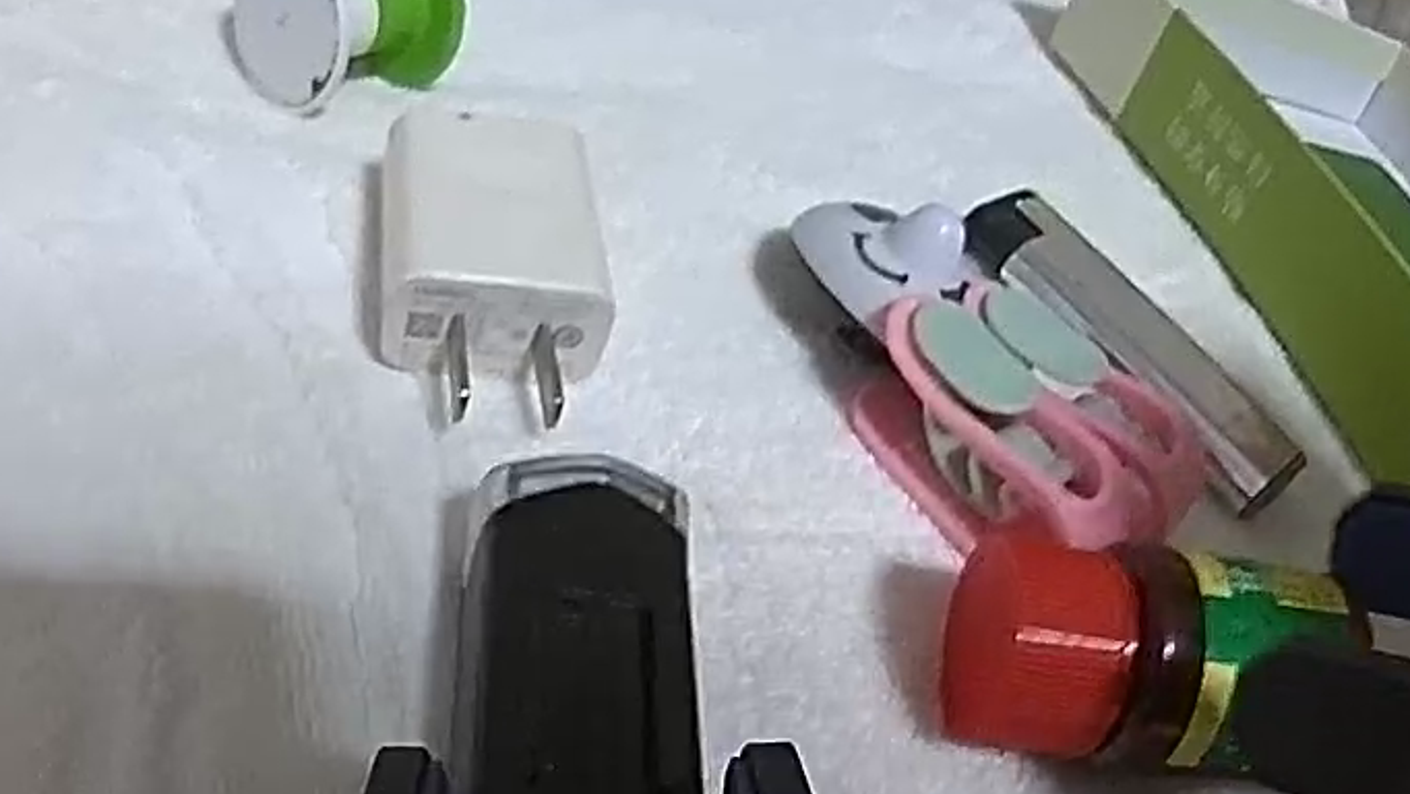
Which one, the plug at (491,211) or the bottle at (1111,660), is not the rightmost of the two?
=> the plug
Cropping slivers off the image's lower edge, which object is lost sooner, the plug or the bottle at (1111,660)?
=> the bottle
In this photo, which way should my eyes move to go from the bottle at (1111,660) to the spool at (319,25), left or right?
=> left
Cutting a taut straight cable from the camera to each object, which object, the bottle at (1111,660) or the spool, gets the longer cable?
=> the spool
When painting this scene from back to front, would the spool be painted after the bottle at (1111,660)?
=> no
